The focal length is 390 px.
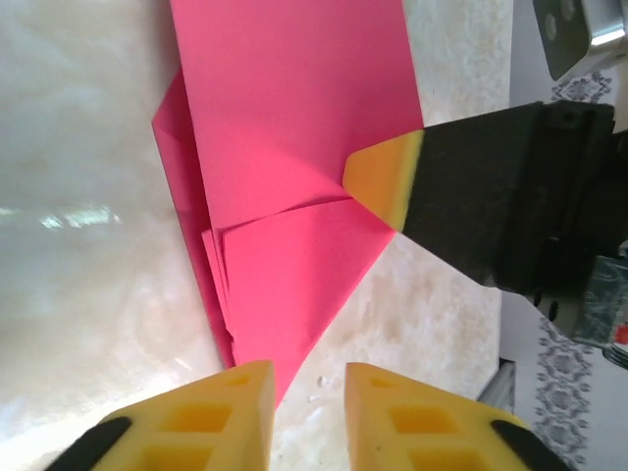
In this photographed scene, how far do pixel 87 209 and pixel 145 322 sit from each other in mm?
43

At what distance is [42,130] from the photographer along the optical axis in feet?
0.35

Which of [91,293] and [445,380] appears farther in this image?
[445,380]

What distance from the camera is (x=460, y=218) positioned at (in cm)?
11.2

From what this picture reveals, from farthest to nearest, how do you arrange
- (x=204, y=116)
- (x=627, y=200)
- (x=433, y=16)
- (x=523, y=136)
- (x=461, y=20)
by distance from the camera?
1. (x=461, y=20)
2. (x=433, y=16)
3. (x=204, y=116)
4. (x=523, y=136)
5. (x=627, y=200)

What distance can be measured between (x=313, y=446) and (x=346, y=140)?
0.17 meters

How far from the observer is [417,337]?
32.3 cm

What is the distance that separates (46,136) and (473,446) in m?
0.13

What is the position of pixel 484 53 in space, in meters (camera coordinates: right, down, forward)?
(0.195, -0.205, 0.422)

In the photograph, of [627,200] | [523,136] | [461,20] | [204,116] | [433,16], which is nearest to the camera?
[627,200]

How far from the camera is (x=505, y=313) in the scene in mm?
645

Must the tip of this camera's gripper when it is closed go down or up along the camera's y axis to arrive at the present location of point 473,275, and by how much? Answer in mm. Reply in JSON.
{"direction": "up", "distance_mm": 24}

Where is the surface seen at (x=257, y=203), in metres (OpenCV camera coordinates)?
(-0.019, -0.014, 0.150)

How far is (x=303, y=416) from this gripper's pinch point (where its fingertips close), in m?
0.13

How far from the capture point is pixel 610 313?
8.8 cm

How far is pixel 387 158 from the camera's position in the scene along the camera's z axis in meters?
0.12

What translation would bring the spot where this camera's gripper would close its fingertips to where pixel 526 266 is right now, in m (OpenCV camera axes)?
(0.061, -0.026, 0.014)

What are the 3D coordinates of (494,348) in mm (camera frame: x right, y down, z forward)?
(263, 155, 541)

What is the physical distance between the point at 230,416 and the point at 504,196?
0.09 meters

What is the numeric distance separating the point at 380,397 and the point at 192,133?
114 millimetres

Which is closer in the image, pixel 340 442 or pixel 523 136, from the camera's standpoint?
pixel 523 136

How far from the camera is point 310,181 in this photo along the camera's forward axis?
15.5 centimetres

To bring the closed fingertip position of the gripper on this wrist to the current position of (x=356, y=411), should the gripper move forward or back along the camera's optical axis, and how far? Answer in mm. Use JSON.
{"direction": "back", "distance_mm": 20}

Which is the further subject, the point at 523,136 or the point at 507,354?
the point at 507,354

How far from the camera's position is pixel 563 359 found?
60.3 centimetres

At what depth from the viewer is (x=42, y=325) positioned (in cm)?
11.0
